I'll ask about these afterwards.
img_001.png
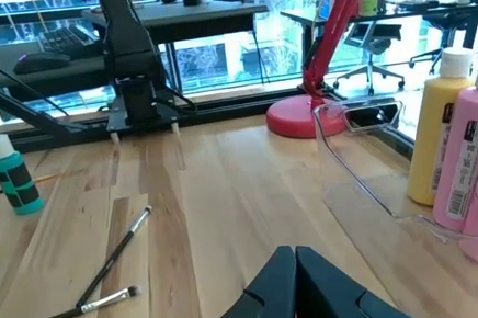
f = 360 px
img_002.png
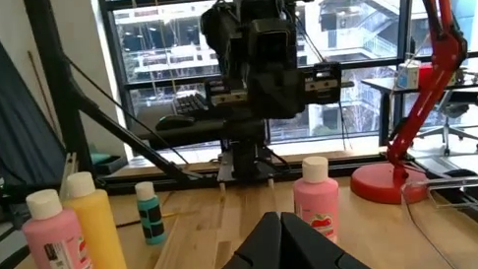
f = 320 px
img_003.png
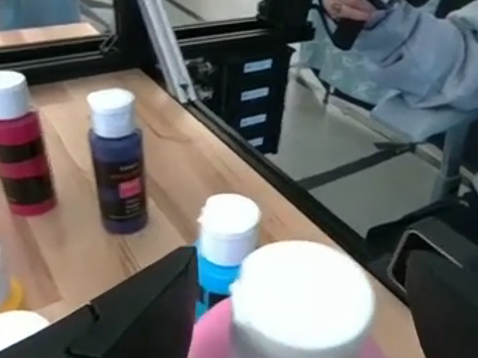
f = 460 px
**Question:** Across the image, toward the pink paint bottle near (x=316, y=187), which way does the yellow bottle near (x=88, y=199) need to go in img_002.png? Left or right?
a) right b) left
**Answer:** a) right

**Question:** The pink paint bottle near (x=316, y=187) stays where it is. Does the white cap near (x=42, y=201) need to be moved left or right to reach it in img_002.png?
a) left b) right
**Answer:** b) right

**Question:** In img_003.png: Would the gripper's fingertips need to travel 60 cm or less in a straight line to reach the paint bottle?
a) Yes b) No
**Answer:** a) Yes

